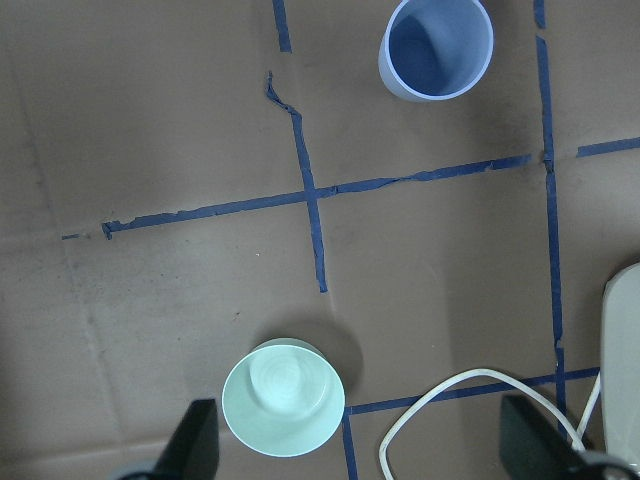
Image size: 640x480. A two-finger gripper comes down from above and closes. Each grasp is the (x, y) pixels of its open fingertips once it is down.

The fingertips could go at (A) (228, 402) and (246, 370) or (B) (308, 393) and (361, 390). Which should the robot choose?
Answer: B

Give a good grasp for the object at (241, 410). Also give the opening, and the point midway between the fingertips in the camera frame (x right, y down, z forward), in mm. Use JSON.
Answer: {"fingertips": [[216, 385], [256, 388]], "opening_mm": 41, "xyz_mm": [-92, 155, 476]}

